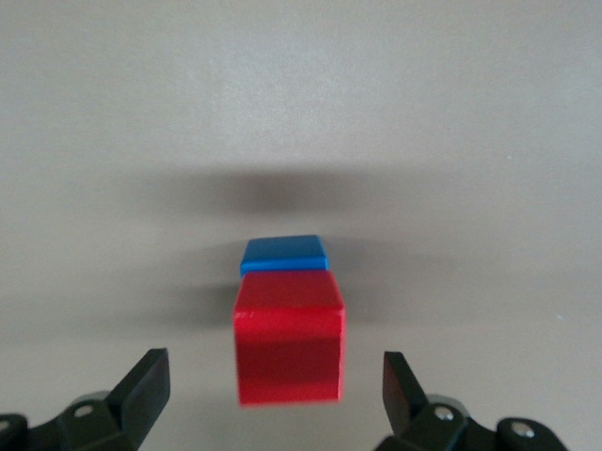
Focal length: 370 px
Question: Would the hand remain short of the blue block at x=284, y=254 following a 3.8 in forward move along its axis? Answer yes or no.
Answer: No.

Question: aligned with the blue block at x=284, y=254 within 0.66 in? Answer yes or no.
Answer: No.

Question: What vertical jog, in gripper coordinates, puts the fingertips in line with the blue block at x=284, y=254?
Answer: 0.037 m up.

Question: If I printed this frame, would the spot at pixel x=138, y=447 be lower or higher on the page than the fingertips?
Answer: Lower.

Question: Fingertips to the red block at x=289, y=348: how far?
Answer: 0.007 m.

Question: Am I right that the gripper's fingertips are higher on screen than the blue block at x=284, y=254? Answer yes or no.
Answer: No.

